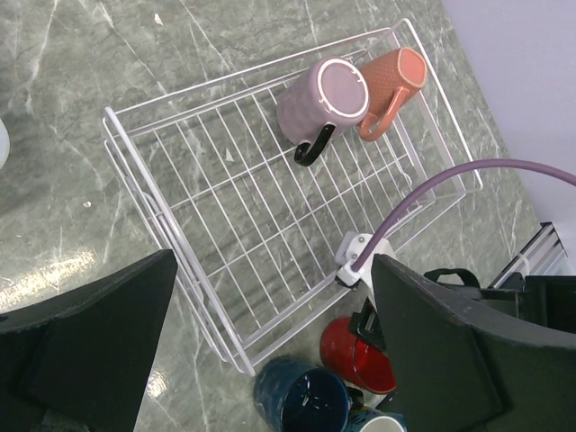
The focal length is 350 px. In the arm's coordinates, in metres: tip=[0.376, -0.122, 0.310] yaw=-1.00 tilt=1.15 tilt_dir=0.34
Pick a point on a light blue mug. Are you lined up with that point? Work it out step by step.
Light blue mug: at (366, 418)
Going straight down, the gripper lands at: (169, 281)
Offset right in the image ≈ 0.211 m
Offset up in the image ≈ -0.149 m
Image right, in the arm's axes = (cos(yaw), sin(yaw)) = (cos(-1.00), sin(-1.00)) = (0.540, -0.841)
Image up, in the arm's axes = (-sin(yaw), cos(yaw)) = (0.841, 0.540)
Move = offset right × image right + offset up × image up = 0.211 × (0.540, -0.841) + (-0.149) × (0.841, 0.540) = (-0.011, -0.258) m
Target = tip + move = (0.376, -0.122) + (-0.011, -0.258) = (0.365, -0.380) m
Length of the move = √((-0.011)² + (-0.258)²) = 0.258 m
Lined up (within 0.02 m)? 0.258 ≥ 0.02, so no
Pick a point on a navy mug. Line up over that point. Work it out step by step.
Navy mug: at (301, 396)
Going straight down, the gripper lands at: (169, 281)
Offset right in the image ≈ 0.168 m
Offset up in the image ≈ -0.139 m
Image right, in the arm's axes = (cos(yaw), sin(yaw)) = (cos(-1.00), sin(-1.00)) = (0.540, -0.841)
Image up, in the arm's axes = (-sin(yaw), cos(yaw)) = (0.841, 0.540)
Move = offset right × image right + offset up × image up = 0.168 × (0.540, -0.841) + (-0.139) × (0.841, 0.540) = (-0.026, -0.216) m
Target = tip + move = (0.376, -0.122) + (-0.026, -0.216) = (0.350, -0.338) m
Length of the move = √((-0.026)² + (-0.216)²) = 0.218 m
Already lined up (within 0.02 m)? 0.218 ≥ 0.02, so no
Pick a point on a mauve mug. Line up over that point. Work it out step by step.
Mauve mug: at (327, 101)
Going straight down, the gripper lands at: (169, 281)
Offset right in the image ≈ 0.133 m
Offset up in the image ≈ 0.194 m
Image right, in the arm's axes = (cos(yaw), sin(yaw)) = (cos(-1.00), sin(-1.00)) = (0.540, -0.841)
Image up, in the arm's axes = (-sin(yaw), cos(yaw)) = (0.841, 0.540)
Move = offset right × image right + offset up × image up = 0.133 × (0.540, -0.841) + 0.194 × (0.841, 0.540) = (0.235, -0.007) m
Target = tip + move = (0.376, -0.122) + (0.235, -0.007) = (0.611, -0.129) m
Length of the move = √(0.235² + (-0.007)²) = 0.235 m
Already lined up (within 0.02 m)? 0.235 ≥ 0.02, so no
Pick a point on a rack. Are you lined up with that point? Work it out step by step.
Rack: at (255, 224)
Going straight down, the gripper lands at: (169, 281)
Offset right in the image ≈ 0.104 m
Offset up in the image ≈ 0.077 m
Image right, in the arm's axes = (cos(yaw), sin(yaw)) = (cos(-1.00), sin(-1.00)) = (0.540, -0.841)
Image up, in the arm's axes = (-sin(yaw), cos(yaw)) = (0.841, 0.540)
Move = offset right × image right + offset up × image up = 0.104 × (0.540, -0.841) + 0.077 × (0.841, 0.540) = (0.121, -0.046) m
Target = tip + move = (0.376, -0.122) + (0.121, -0.046) = (0.497, -0.168) m
Length of the move = √(0.121² + (-0.046)²) = 0.129 m
Lined up (within 0.02 m)? 0.129 ≥ 0.02, so no
